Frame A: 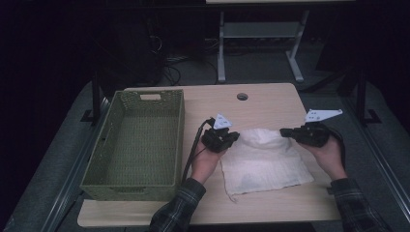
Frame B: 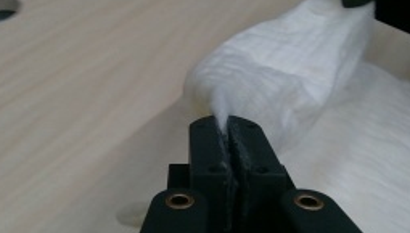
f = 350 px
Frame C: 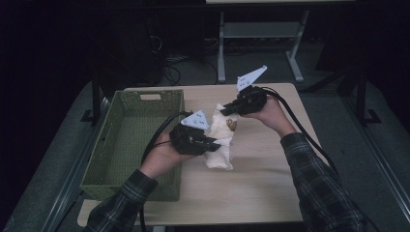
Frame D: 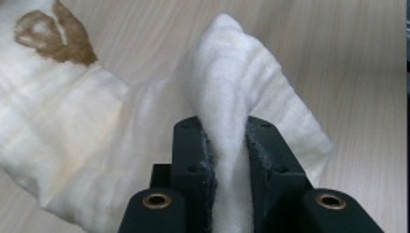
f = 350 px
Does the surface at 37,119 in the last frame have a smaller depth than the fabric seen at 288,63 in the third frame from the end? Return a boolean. true
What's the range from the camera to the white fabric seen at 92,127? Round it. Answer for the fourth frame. 14 centimeters
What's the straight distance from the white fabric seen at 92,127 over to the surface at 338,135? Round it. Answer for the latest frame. 25 centimeters
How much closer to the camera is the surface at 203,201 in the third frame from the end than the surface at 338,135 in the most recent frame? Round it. 25 centimeters
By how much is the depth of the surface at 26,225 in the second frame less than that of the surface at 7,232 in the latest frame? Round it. 7 centimeters
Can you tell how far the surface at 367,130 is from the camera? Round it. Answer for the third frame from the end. 26 centimeters
